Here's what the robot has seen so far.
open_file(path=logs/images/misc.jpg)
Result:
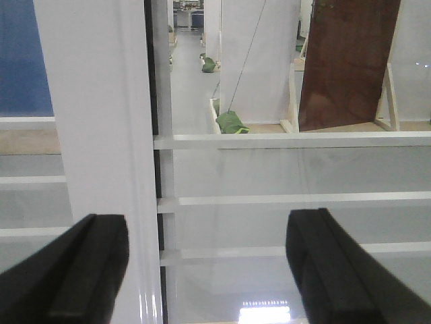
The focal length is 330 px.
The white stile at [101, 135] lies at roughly twenty-nine centimetres from the camera.
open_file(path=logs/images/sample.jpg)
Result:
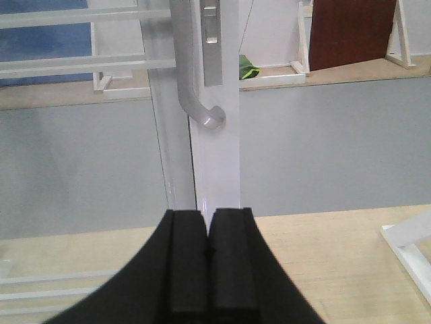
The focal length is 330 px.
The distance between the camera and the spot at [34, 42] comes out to forty-six centimetres.
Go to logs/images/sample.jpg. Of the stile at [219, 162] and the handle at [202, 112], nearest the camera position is the handle.
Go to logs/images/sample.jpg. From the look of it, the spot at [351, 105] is two hundred twenty-six centimetres from the camera.
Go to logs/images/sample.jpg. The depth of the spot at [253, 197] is one hundred fifty centimetres.
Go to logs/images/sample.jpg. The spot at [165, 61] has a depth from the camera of forty-six centimetres.
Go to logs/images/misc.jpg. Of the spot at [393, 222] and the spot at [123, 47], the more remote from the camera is the spot at [393, 222].
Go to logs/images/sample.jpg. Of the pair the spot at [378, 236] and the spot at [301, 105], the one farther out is the spot at [301, 105].
